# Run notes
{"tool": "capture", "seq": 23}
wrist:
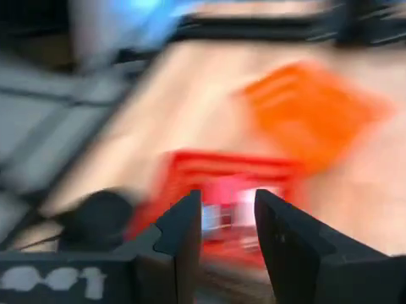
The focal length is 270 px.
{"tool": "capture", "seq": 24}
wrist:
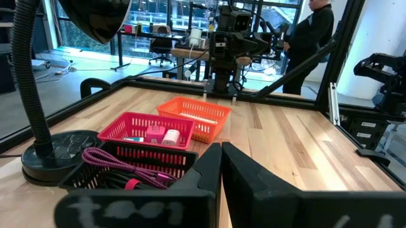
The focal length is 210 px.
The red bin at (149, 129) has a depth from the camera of 412 mm.
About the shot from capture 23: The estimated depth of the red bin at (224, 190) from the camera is 303 mm.
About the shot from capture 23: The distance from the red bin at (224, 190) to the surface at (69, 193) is 235 mm.
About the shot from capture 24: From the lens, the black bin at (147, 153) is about 333 mm away.
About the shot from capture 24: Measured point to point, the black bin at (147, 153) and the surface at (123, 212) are 311 mm apart.
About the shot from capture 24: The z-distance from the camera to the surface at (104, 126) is 484 mm.
